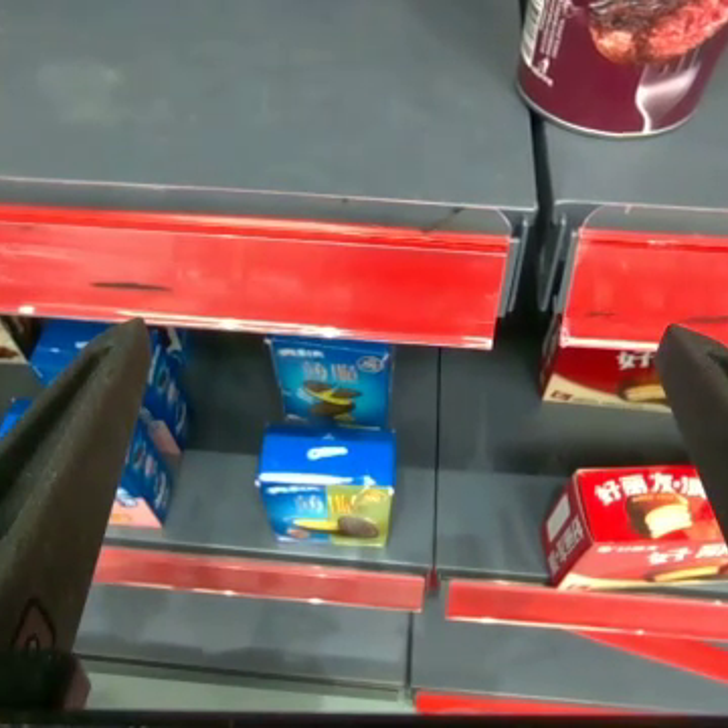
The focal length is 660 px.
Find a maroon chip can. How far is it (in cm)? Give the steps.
Pixel: (617, 53)
Opposite edges: (518, 68), (712, 68)
Apparent span = 712 - 518 = 194 px
Real span ~ 6.2 cm
Depth = focal length * real span / apparent span = 660 * 6.2 / 194 = 21.1 cm
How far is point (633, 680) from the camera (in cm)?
72.5
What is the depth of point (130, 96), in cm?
24.7
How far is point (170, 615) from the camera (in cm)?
82.4
